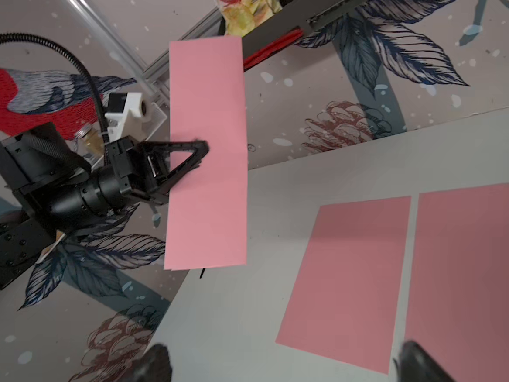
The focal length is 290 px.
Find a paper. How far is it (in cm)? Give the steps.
Location: (208, 199)
Edges: (205, 267), (210, 38)
Apparent size = √((210 - 205)² + (267 - 38)²) = 229 px
Actual size ≈ 28.5 cm
Depth = focal length × actual size / apparent size = 290 × 28.5 / 229 = 36.1 cm
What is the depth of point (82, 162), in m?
0.35
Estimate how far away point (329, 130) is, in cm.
82.4
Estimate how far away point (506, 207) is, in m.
0.45
